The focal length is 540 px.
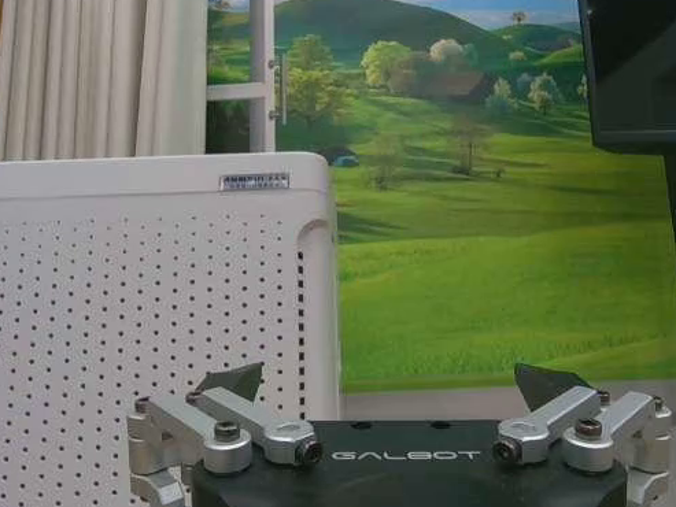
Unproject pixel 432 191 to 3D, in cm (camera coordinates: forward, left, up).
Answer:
(106.3, -18.9, 12.5)

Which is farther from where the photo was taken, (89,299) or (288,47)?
(288,47)

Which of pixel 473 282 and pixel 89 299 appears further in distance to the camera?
pixel 473 282

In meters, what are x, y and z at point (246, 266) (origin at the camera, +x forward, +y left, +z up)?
(0.527, 0.088, -0.012)

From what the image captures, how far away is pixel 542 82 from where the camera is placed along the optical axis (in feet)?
3.56

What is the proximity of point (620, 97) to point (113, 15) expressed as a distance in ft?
2.94

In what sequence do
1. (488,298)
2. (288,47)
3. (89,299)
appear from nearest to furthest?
1. (89,299)
2. (488,298)
3. (288,47)

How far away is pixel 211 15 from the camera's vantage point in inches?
45.62

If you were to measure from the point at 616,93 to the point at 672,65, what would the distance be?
105 millimetres

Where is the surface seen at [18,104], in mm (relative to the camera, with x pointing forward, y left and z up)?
(979, 572, 267)

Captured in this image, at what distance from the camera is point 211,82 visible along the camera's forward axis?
3.718ft

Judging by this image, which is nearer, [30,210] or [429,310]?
[30,210]

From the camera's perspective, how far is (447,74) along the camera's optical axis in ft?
3.61

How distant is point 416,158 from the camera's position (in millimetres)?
1077

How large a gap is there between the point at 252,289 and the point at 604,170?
83.1 cm

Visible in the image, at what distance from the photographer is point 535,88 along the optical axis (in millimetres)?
1083

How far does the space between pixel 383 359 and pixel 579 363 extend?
1.208 feet

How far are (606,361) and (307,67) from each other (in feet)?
2.73

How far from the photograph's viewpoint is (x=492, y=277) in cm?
102.7

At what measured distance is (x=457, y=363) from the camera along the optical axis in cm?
100.7

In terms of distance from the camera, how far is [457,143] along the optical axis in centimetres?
107.5

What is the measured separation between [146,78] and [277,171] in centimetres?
57.7

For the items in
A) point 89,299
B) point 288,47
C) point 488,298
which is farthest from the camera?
point 288,47
